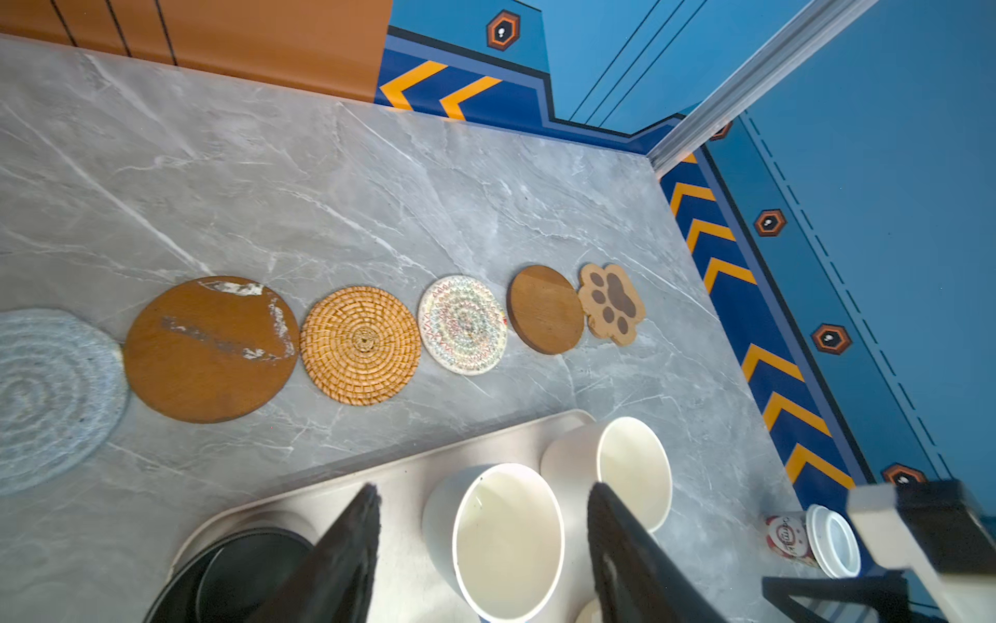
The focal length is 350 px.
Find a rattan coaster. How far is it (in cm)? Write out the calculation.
Position in the image: (361, 349)
Edge pixels: (361, 286), (361, 405)
Size in pixels = 405 - 286 = 119 px
Physical size ≈ 10.5 cm
Depth = focal length · physical size / size in pixels = 350 · 10.5 / 119 = 30.9 cm
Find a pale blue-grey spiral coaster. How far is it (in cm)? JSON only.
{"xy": [78, 422], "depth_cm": 22.8}
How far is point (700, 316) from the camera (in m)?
0.59
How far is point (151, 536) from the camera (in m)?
0.23
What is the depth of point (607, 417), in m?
0.43
